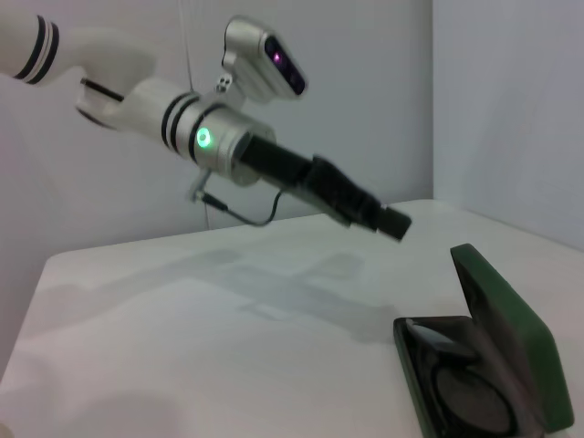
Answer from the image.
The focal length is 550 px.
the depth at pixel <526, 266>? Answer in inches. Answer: Approximately 24.3 inches.
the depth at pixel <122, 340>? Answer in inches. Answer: Approximately 19.2 inches.
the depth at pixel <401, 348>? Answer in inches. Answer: Approximately 17.3 inches.
